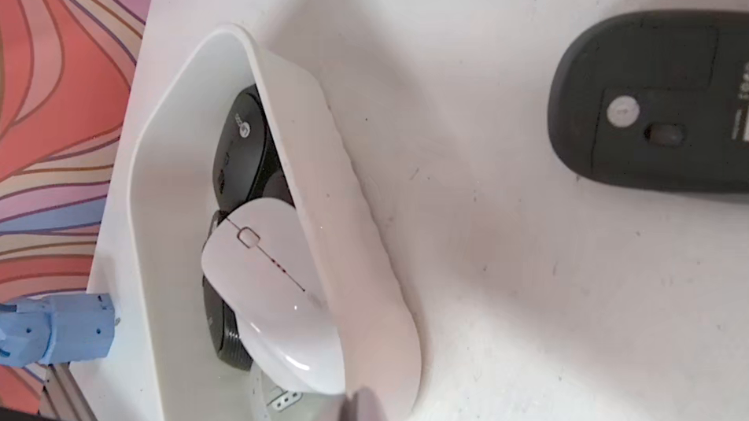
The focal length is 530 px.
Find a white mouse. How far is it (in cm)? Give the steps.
Position in the image: (256, 256)
Endpoints: (239, 209), (300, 391)
Size in the image = √((300 − 239)² + (391 − 209)²) = 192 px
Physical size ≈ 9.5 cm
Depth = focal length × physical size ÷ size in the image = 530 × 9.5 ÷ 192 = 26.2 cm
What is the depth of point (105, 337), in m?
0.517
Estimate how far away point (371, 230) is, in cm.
28.7
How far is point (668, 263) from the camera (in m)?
0.200
